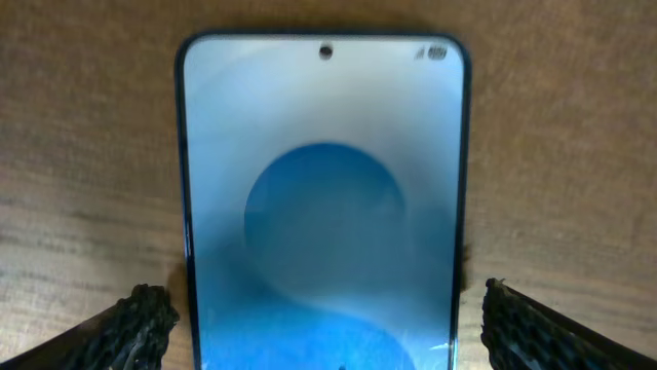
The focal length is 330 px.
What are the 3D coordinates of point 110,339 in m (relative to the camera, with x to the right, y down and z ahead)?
(-0.047, 0.033, 0.070)

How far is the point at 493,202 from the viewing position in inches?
4.10

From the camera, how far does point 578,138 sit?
0.104m

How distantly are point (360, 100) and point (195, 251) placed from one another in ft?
0.206

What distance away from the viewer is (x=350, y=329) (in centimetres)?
9.9

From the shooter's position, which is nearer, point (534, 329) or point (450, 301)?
point (534, 329)

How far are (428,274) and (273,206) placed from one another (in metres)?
0.050

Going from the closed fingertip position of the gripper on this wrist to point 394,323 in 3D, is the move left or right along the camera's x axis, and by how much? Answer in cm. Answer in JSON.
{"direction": "right", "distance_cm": 2.1}

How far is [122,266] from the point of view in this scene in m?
0.098

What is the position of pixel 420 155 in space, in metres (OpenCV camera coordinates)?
(0.026, -0.008, 0.094)

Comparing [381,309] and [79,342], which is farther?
[381,309]

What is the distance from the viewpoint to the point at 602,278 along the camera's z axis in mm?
110

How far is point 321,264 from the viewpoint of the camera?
96 millimetres

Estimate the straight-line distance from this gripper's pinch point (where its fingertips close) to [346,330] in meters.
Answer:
0.011

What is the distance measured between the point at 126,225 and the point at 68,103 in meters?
0.037

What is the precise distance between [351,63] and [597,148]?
0.083 meters

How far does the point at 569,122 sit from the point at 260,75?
9.5 cm

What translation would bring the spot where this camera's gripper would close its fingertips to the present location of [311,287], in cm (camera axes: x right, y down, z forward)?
(-0.4, -0.4, 0.1)

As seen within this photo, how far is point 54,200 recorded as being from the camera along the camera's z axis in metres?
0.095

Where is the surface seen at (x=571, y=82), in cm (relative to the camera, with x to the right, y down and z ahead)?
(7.4, -3.2, 10.1)

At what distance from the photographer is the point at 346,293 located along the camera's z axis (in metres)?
0.097

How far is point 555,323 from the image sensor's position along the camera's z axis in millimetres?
71

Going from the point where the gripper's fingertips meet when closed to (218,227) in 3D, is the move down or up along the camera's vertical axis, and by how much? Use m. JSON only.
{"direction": "up", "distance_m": 0.022}

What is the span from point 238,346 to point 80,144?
74 millimetres
